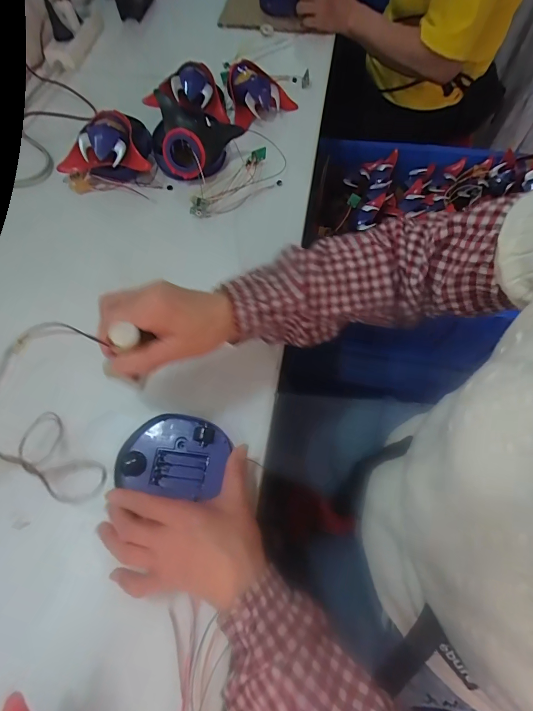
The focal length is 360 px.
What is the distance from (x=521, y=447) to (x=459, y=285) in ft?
0.46

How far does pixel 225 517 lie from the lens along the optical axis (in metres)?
0.31

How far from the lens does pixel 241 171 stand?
55.4 cm

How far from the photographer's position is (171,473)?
0.36 m

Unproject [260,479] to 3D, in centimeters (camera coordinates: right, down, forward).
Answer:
(-0.6, 12.5, 36.6)

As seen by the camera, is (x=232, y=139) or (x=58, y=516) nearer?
(x=58, y=516)

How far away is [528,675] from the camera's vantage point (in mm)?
197

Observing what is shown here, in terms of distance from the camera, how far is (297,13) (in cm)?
72.4

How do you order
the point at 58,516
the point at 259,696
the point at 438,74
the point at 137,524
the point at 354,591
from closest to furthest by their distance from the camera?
the point at 259,696 → the point at 137,524 → the point at 58,516 → the point at 354,591 → the point at 438,74

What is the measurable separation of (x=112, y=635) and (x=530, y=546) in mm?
352

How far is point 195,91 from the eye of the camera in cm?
54.5

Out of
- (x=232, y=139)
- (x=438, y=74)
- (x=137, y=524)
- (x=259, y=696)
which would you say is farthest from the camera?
(x=438, y=74)

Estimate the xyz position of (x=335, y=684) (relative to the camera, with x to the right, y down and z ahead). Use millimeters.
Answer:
(47, 224, 248)

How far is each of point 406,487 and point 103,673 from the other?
0.33 meters

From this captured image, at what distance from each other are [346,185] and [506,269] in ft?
1.92

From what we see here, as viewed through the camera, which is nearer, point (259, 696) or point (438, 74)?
point (259, 696)

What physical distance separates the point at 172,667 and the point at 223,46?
3.300ft

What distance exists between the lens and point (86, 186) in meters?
0.54

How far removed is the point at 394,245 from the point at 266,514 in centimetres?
72.5

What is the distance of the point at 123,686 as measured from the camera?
314 mm

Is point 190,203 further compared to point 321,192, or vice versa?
point 321,192

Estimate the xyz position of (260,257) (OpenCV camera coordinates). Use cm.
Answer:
(-0.9, -16.1, 59.6)

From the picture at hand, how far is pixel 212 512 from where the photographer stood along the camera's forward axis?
12.18 inches
